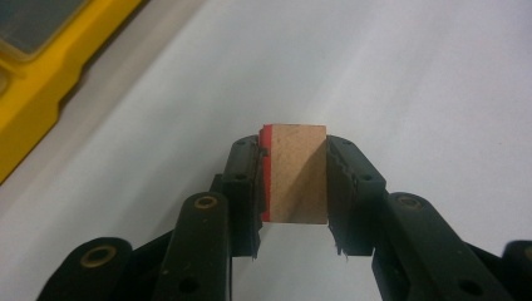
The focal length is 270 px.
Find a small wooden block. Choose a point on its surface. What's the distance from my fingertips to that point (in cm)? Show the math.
Where the fingertips would meet: pixel (289, 168), depth ~ 11.4 cm
Small wooden block: pixel (297, 149), depth ~ 8.9 cm
Ahead = object depth - fingertip depth = 8.9 - 11.4 = -2.5 cm
Right of the fingertips ~ 0.1 cm
Down from the fingertips ~ -0.8 cm
Straight-line distance = sqrt(ahead**2 + right**2 + down**2) = sqrt((-2.5)**2 + 0.1**2 + (-0.8)**2) = 2.6 cm
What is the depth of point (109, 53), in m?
0.170
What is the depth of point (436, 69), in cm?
16.8
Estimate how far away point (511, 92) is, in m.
0.164
